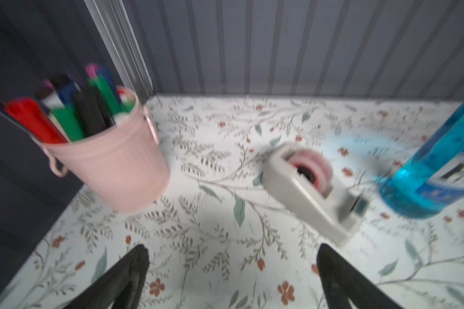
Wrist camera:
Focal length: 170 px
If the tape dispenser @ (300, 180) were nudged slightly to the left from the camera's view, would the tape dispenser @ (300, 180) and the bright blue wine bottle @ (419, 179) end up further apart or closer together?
further apart

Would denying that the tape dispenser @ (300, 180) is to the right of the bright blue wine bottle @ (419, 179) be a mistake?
no

